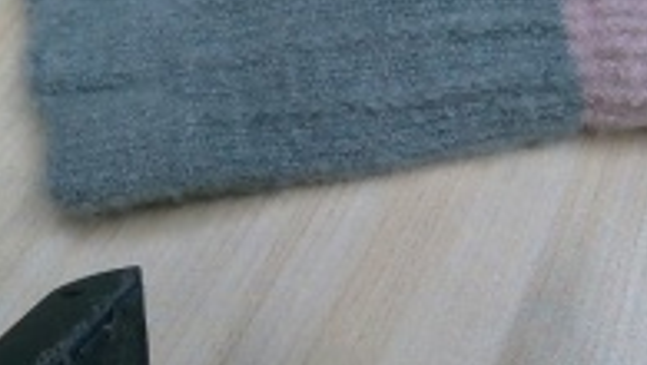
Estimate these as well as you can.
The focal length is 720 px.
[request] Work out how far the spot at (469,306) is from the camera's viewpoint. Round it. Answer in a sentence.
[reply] From the lens, the spot at (469,306) is about 13 centimeters away.
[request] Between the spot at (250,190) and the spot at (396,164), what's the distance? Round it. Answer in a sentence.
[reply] The distance separating the spot at (250,190) and the spot at (396,164) is roughly 3 centimeters.
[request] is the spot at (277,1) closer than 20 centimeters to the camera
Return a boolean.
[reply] True
